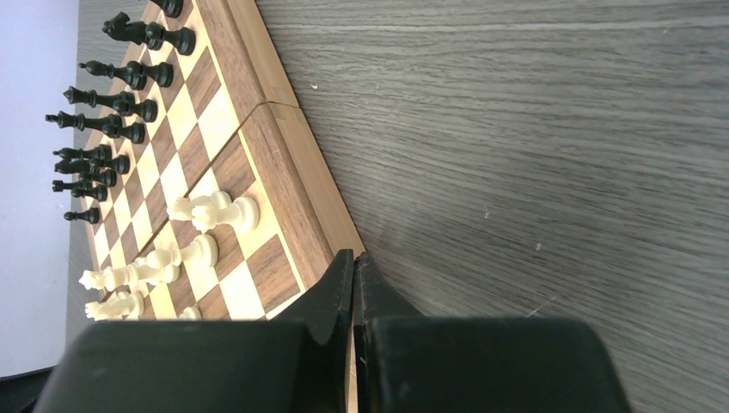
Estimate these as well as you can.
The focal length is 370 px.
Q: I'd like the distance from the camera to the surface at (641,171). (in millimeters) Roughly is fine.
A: 106 mm
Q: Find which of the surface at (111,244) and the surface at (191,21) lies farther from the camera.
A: The surface at (111,244)
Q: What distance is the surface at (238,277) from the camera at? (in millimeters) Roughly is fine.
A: 194 mm
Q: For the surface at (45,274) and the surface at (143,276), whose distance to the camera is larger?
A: The surface at (45,274)
